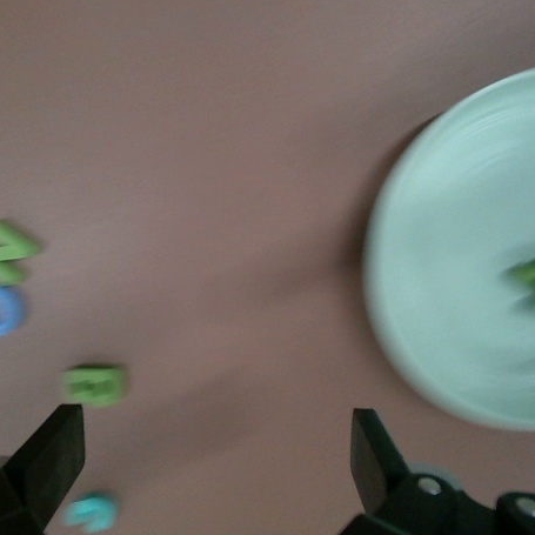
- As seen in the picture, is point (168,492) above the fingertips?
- No.
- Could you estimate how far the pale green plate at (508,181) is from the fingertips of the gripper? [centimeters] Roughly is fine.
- The gap is 21 cm.
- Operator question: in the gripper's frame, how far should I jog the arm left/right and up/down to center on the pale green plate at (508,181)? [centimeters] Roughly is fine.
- Shift 16 cm right and 10 cm up.
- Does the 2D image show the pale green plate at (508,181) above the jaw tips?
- Yes.
